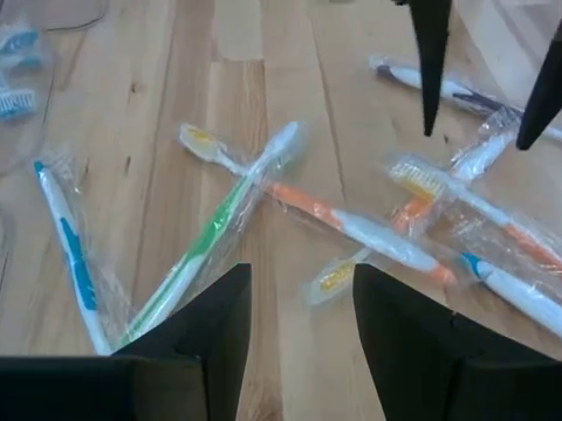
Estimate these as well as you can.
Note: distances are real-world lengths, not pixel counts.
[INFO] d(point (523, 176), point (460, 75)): 10 cm.
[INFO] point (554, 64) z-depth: 17 cm.
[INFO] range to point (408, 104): 28 cm.
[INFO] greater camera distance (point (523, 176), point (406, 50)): Point (406, 50).
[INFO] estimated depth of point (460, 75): 30 cm.
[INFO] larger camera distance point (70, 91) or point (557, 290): Point (70, 91).
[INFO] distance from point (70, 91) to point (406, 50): 27 cm.
